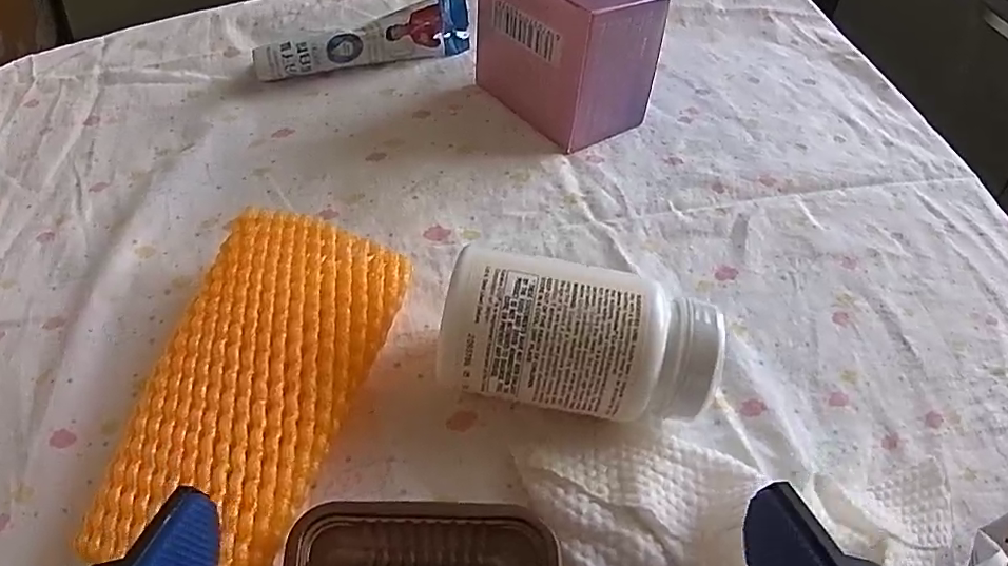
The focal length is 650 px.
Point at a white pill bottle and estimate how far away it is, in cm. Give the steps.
Position in the image: (535, 329)
Edges: (442, 312), (720, 364)
Span in pixels = √((720 − 442)² + (364 − 312)²) = 283 px
True span ≈ 8.4 cm
Depth = focal length × true span / span in pixels = 650 × 8.4 / 283 = 19.3 cm
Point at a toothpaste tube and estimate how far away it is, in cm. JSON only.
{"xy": [435, 24], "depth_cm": 34.0}
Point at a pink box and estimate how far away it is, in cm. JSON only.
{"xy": [570, 28], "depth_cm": 25.6}
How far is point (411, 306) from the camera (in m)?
0.24
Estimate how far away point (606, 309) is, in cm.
18.4
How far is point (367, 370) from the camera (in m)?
0.20
